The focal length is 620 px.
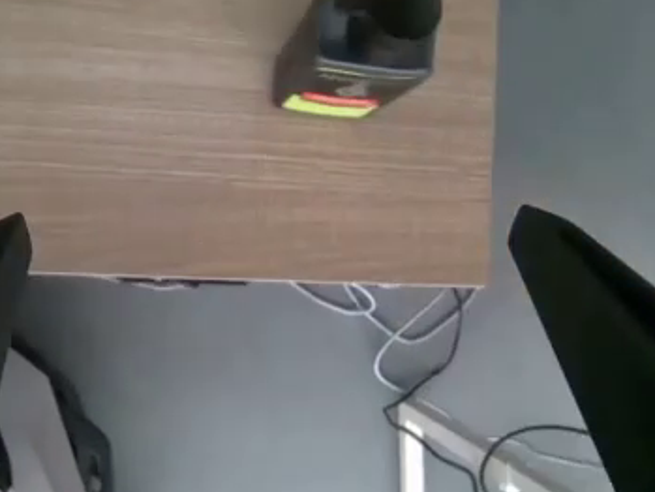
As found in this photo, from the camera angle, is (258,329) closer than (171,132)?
No

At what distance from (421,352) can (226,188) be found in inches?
33.87

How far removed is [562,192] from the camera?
4.230 feet

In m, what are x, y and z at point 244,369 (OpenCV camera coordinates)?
(-0.147, 0.217, 1.070)

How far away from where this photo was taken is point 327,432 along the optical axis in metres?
1.11

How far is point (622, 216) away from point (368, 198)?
1.06 meters

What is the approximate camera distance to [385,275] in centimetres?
42.6

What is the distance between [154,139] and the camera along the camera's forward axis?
1.220ft

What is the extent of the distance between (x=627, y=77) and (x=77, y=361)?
119.3 cm

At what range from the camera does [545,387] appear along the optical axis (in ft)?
4.22

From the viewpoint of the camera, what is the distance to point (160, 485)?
1.01m

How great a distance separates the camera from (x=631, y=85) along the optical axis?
4.421 ft

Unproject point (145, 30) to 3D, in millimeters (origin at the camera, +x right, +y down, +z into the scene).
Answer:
(-113, -134, 370)

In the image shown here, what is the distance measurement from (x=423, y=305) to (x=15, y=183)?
929 mm

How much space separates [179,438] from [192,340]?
0.558 ft

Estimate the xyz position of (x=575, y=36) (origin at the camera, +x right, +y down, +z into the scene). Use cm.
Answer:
(47.5, -41.0, 131.2)

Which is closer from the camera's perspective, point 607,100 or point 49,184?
point 49,184

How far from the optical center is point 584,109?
4.301 feet

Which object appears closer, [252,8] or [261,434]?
[252,8]

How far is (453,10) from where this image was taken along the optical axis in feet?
1.44

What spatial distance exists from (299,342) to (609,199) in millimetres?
686
